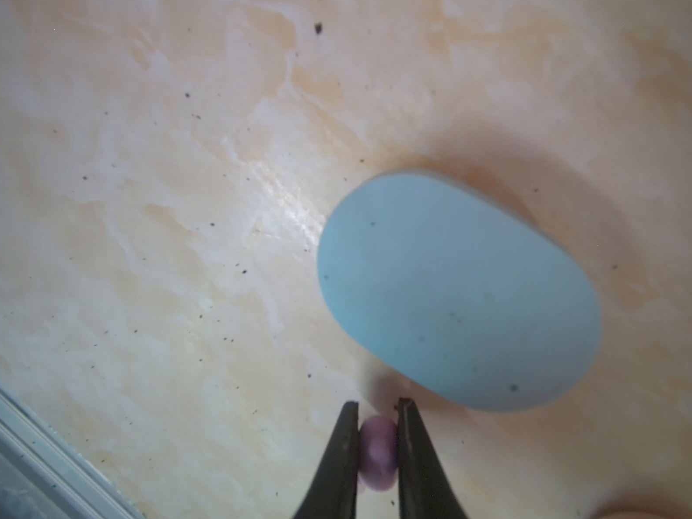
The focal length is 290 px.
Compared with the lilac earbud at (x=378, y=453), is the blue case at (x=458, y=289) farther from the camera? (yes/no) no
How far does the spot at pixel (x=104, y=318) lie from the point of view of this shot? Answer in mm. about 140 millimetres
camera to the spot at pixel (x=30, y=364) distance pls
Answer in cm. about 17.3 centimetres
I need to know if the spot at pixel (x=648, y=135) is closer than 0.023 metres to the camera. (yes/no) no
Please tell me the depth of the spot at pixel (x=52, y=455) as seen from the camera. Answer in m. about 0.201 metres
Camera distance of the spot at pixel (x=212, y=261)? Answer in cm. about 10.9 centimetres
